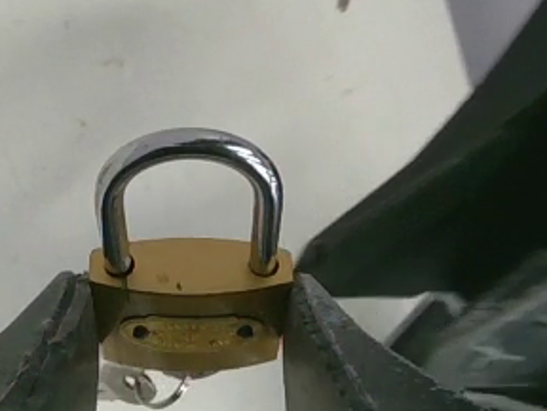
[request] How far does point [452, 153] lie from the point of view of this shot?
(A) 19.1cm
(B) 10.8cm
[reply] A
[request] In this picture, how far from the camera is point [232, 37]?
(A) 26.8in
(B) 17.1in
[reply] B
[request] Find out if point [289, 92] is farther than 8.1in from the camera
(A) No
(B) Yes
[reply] B
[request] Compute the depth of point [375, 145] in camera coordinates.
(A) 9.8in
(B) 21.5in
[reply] B
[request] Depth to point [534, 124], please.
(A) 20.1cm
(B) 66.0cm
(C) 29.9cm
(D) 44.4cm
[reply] A
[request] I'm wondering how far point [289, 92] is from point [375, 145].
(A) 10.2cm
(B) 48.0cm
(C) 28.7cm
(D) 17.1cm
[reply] A
